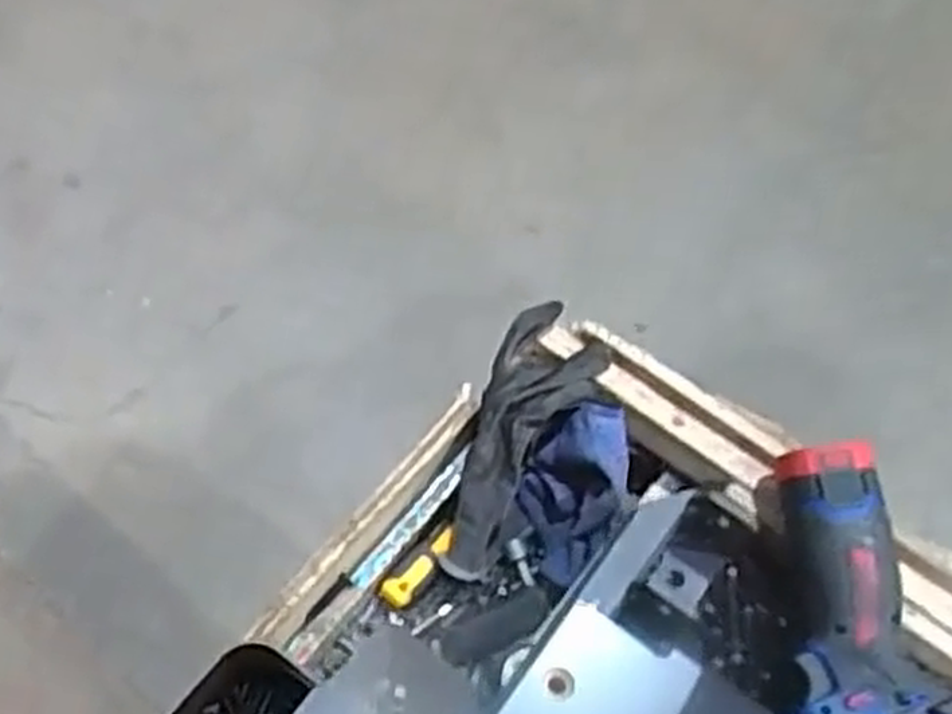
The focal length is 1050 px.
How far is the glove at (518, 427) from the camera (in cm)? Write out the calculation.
Opposite edges: (586, 346), (469, 581)
True span ~ 17.4 cm
Span in pixels = sqrt((586 - 469)**2 + (581 - 346)**2) = 263 px
Distance from the camera = focal length * true span / span in pixels = 1050 * 17.4 / 263 = 69.5 cm
